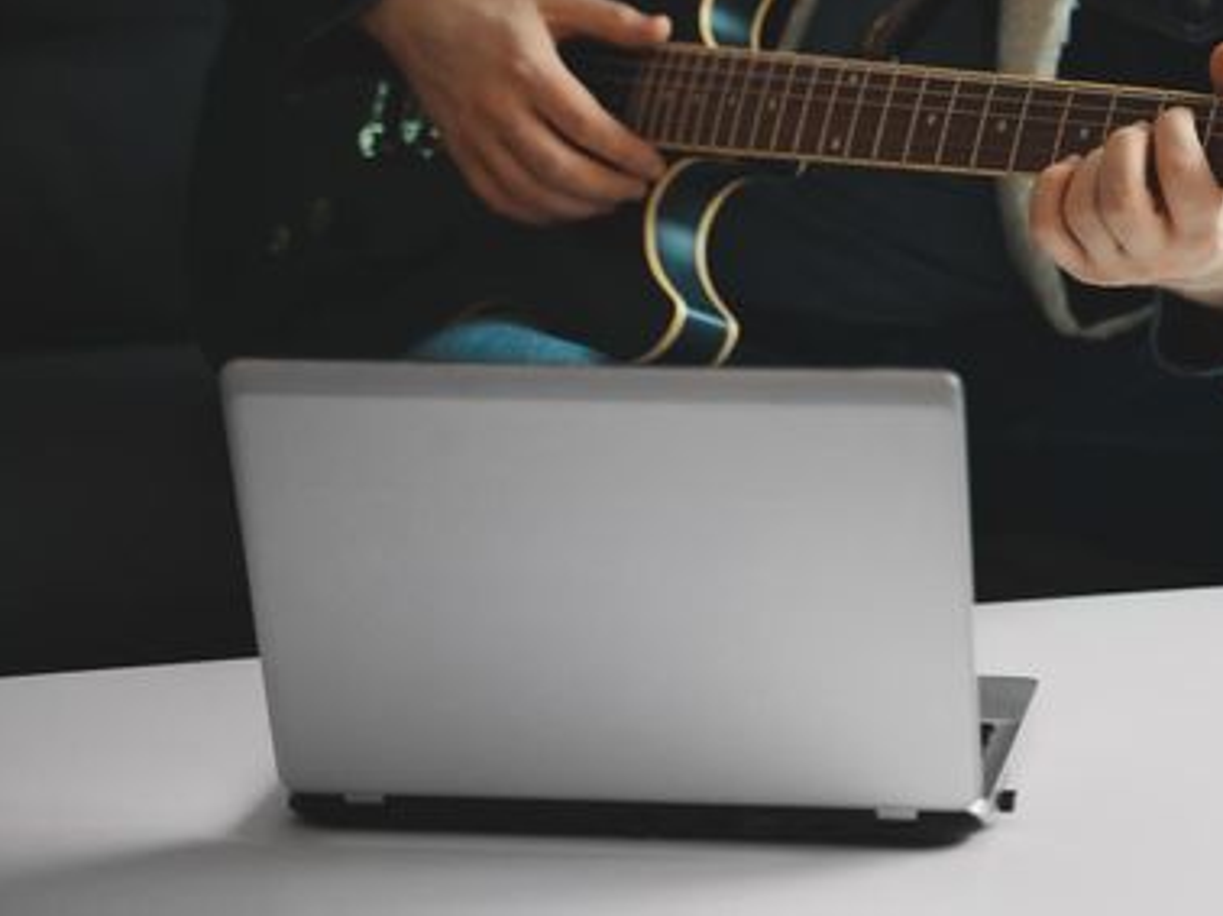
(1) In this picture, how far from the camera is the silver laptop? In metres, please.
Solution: ~1.28 meters
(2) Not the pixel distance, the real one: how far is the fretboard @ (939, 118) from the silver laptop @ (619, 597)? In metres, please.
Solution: ~0.43 meters
